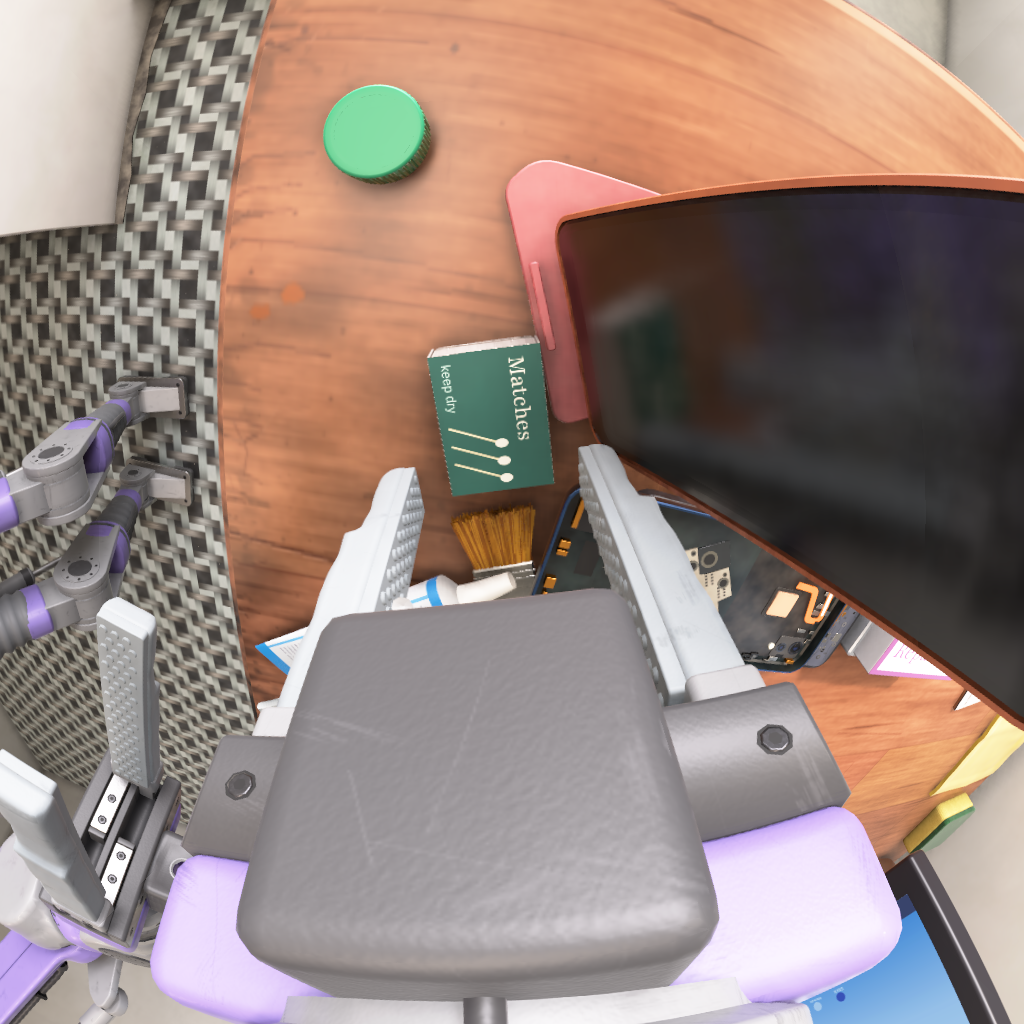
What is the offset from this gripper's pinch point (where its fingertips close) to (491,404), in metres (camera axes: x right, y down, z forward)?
(-0.003, -0.025, 0.001)

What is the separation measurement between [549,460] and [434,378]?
0.048m

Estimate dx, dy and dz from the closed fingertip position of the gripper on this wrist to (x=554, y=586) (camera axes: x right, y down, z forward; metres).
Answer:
(0.022, 0.041, 0.047)

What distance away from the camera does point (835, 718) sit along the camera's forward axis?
0.962 ft

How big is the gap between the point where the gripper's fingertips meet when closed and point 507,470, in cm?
1.4

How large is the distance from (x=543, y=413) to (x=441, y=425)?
3.4cm

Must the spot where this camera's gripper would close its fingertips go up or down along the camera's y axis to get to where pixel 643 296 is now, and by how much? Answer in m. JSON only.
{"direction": "up", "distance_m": 0.044}

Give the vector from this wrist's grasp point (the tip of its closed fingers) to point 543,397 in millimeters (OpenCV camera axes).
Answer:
(14, -27, 1)

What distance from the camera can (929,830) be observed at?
1.397 feet

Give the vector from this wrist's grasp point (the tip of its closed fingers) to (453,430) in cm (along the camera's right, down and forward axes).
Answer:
(-1.5, -1.7, 0.5)

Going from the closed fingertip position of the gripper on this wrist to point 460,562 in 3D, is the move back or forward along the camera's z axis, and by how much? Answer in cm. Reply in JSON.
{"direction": "forward", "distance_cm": 4.8}

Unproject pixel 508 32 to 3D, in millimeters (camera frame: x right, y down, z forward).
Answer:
(-1, -155, 121)

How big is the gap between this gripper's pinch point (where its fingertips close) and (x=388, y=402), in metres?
0.052

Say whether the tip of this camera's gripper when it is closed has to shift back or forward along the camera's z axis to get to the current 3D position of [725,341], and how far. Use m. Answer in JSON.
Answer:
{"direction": "back", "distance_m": 0.068}

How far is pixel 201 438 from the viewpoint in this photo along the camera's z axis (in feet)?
3.120

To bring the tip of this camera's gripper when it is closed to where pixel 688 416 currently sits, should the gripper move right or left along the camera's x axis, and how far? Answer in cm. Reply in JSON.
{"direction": "right", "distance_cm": 4.8}

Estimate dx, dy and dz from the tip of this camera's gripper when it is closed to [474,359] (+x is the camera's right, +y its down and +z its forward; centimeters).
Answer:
(-0.8, -3.8, -0.6)

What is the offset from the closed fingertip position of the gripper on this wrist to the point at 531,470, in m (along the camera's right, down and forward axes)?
(0.011, -0.004, 0.013)

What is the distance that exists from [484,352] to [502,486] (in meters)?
0.048

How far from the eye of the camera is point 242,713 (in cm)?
135.9
